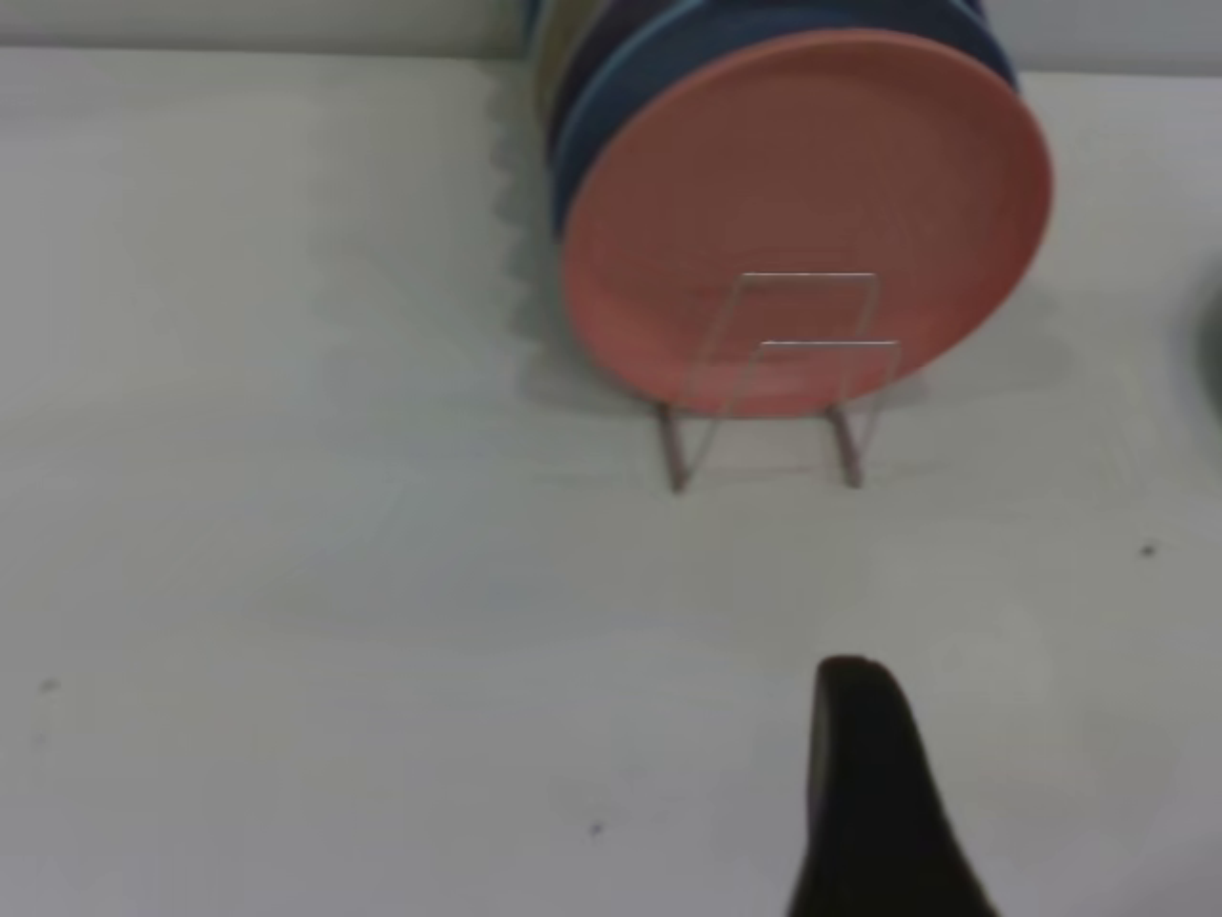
check: width of the plate at 829,151 < 20 in? (yes/no)
=> yes
Where along the depth axis is the plate at 829,151, counting from the camera? Give it in inches. Reply in plain English.
=> It's 17.5 in away.
